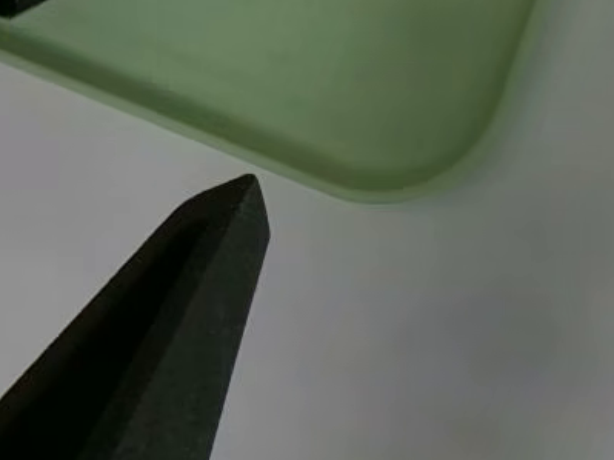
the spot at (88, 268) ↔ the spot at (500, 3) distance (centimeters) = 13
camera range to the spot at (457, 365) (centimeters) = 25
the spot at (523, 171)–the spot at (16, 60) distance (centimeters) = 14
